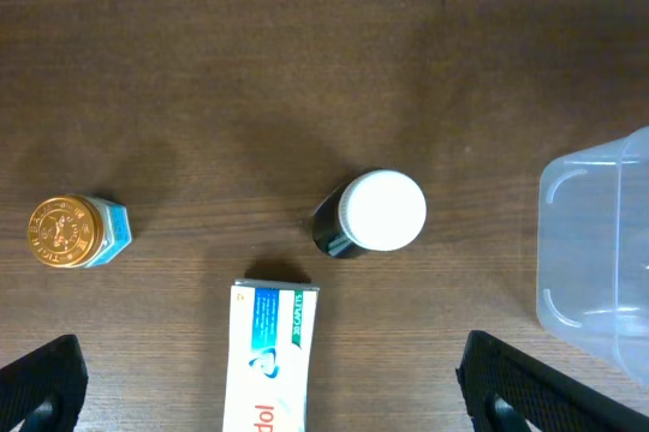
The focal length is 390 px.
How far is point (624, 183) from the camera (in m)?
0.246
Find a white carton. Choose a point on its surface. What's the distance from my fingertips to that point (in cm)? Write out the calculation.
Where the fingertips would meet: at (272, 355), depth ≈ 9.5 cm
White carton: at (271, 305), depth ≈ 22.2 cm
Forward = object depth - fingertip depth = 22.2 - 9.5 = 12.7 cm
Right of the fingertips ≈ -0.2 cm
Down from the fingertips ≈ 1.6 cm
Straight-line distance = √(forward² + right² + down²) = √(12.7² + (-0.2)² + 1.6²) = 12.8 cm
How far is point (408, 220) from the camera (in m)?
0.139
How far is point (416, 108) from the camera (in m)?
0.252
